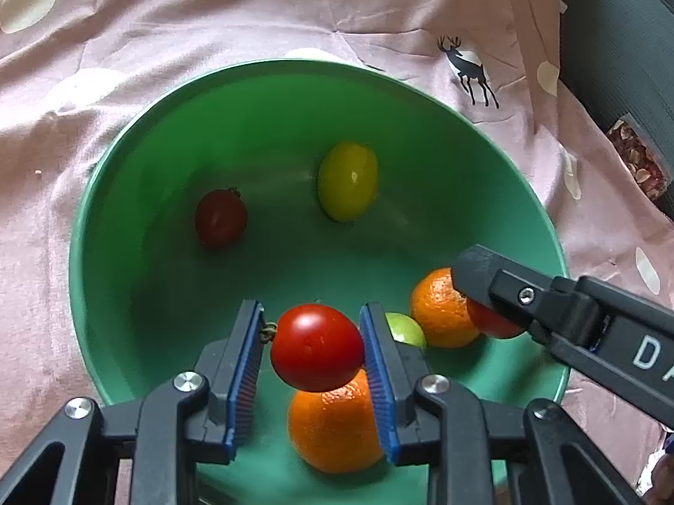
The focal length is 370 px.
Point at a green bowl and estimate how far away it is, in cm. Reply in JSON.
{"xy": [102, 211], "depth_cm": 11.3}
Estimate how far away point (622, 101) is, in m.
0.402
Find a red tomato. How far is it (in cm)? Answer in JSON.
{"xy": [317, 347], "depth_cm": 9.9}
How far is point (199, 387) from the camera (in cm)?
7.3
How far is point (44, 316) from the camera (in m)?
0.133
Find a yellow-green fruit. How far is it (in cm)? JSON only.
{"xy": [348, 181], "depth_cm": 20.6}
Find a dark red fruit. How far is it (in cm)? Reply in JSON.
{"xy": [220, 217], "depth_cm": 18.2}
